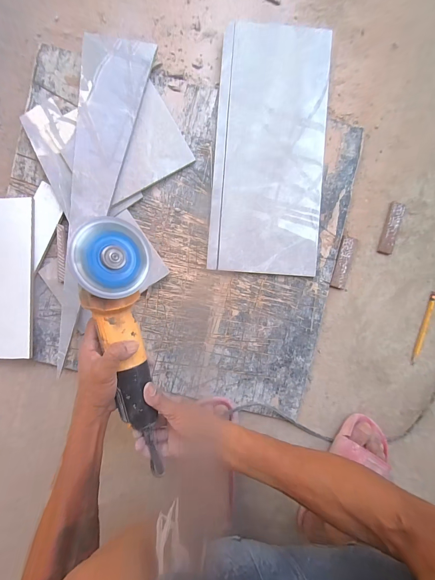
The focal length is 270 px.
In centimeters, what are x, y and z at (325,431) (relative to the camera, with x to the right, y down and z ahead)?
(19.7, 25.8, 49.1)

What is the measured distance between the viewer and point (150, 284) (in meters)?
0.493

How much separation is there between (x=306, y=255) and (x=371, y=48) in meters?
0.425

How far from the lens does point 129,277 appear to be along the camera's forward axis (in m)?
0.340

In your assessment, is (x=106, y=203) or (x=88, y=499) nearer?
(x=88, y=499)

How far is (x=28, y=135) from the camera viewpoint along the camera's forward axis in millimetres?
476

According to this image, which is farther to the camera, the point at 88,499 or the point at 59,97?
the point at 59,97

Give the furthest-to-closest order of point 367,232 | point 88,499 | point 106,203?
point 367,232 > point 106,203 > point 88,499

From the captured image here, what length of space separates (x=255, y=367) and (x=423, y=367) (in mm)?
327

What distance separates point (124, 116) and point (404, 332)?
65.4 centimetres

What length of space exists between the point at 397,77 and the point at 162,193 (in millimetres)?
501

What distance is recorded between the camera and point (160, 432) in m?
0.407

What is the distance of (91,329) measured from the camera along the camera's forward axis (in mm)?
375

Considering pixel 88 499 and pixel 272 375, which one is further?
pixel 272 375

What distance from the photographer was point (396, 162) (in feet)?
1.693

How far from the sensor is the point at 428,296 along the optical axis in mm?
518

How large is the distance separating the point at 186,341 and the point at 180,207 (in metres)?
0.254

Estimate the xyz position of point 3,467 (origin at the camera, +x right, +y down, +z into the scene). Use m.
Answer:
(-0.420, 0.347, 0.526)

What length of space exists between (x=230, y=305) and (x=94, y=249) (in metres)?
0.266

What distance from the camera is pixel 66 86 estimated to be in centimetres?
49.5

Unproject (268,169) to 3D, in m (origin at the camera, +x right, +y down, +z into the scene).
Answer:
(0.093, -0.221, 0.491)

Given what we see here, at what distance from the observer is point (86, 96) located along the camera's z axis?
464 millimetres

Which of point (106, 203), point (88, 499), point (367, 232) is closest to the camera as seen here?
point (88, 499)
